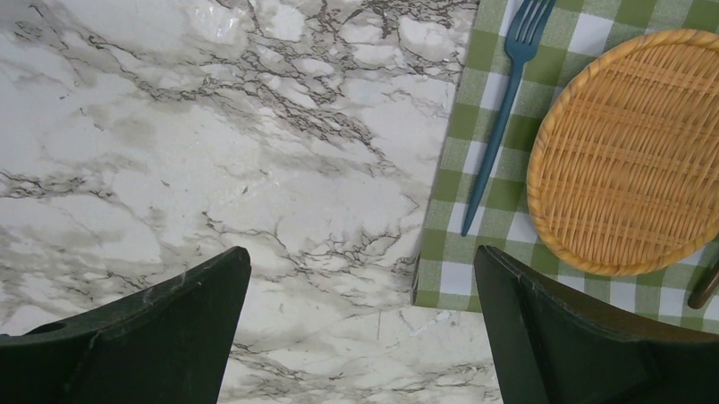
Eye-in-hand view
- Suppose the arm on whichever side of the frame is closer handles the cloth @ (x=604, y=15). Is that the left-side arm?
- No
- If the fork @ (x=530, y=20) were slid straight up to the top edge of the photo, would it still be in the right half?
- Yes
